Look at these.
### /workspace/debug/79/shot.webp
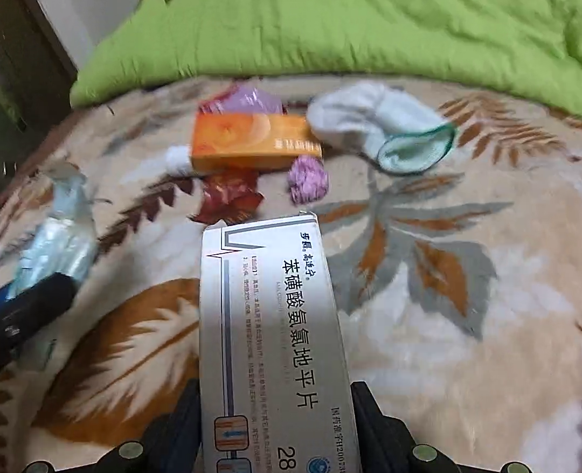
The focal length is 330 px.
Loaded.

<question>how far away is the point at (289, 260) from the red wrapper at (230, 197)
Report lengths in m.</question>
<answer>0.115m</answer>
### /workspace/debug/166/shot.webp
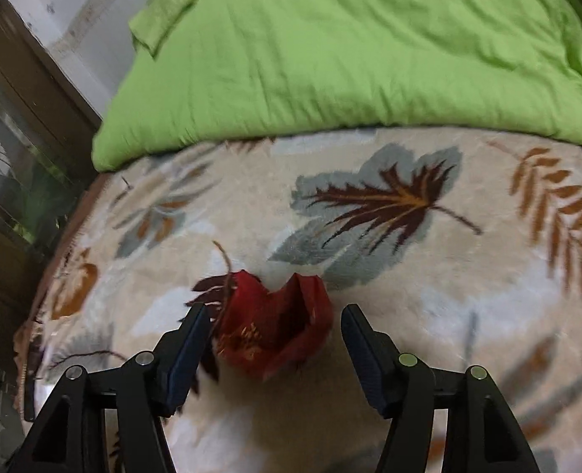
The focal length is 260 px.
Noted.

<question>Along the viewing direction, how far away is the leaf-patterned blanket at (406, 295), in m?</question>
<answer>0.138m</answer>
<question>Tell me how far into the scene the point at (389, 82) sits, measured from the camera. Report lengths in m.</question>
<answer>0.205m</answer>
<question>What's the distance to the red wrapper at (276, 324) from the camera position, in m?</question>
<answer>0.121m</answer>
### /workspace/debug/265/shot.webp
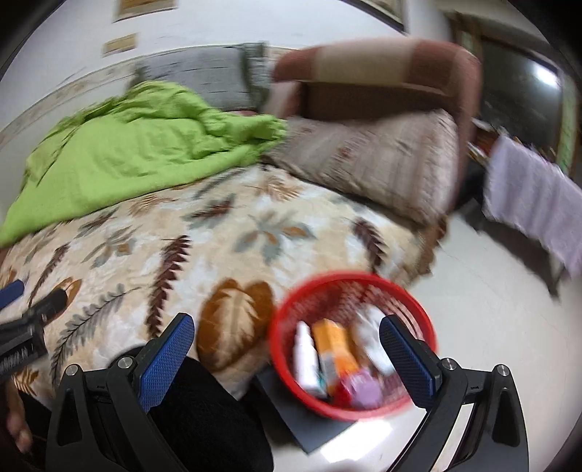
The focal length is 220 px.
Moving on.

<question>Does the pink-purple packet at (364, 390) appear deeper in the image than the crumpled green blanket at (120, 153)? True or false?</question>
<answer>False</answer>
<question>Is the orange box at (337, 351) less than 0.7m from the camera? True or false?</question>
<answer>True</answer>
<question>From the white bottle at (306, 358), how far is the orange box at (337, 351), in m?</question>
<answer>0.043m</answer>
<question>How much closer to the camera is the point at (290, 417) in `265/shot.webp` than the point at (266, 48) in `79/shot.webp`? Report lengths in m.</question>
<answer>0.114m</answer>
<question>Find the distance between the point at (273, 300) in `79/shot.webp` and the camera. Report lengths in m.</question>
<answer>0.117m</answer>
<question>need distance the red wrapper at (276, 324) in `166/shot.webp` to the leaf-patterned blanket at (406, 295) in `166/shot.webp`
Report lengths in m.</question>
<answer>0.077m</answer>
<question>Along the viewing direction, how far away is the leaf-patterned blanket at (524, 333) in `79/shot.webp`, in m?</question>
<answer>0.136m</answer>
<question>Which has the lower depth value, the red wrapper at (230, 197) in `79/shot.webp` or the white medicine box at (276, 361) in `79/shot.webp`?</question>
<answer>The white medicine box</answer>
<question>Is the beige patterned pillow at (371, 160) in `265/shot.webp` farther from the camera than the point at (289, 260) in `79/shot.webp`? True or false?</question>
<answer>True</answer>
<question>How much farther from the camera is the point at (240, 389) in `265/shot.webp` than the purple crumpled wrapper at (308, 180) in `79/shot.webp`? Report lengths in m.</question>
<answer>0.111m</answer>
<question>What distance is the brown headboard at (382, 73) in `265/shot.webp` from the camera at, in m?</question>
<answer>0.474m</answer>
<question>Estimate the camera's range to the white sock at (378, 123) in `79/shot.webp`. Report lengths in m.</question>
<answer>0.222m</answer>
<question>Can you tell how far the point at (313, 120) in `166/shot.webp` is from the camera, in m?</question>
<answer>0.252m</answer>
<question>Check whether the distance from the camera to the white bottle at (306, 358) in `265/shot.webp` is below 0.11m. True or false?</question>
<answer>False</answer>
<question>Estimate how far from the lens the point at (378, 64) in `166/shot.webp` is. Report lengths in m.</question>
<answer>0.208m</answer>
